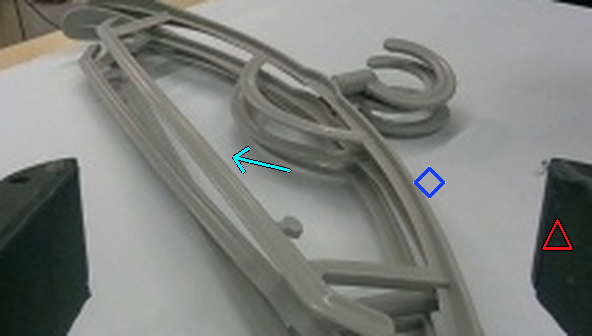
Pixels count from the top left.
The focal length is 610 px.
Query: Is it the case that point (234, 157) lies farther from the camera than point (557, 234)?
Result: Yes.
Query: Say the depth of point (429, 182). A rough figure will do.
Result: Roughly 36 cm.
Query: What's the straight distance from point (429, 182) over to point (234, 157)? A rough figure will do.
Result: Roughly 12 cm.
